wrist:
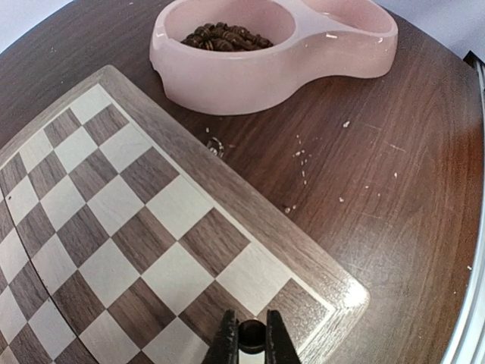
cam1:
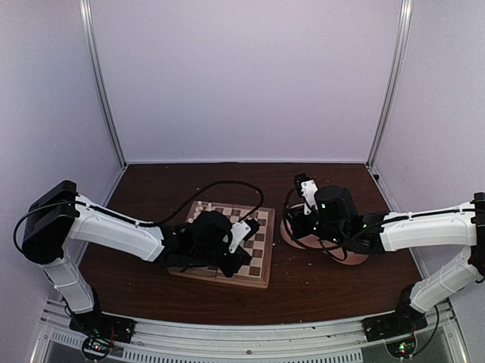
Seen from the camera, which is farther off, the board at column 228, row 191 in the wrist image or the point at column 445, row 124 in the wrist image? The point at column 445, row 124 in the wrist image.
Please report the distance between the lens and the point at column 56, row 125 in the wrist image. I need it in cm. 16.5cm.
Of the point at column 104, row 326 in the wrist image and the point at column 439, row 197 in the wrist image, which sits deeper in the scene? The point at column 439, row 197 in the wrist image.
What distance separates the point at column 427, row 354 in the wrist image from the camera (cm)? 14.0cm.
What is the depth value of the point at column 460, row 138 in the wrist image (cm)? 23.5cm.
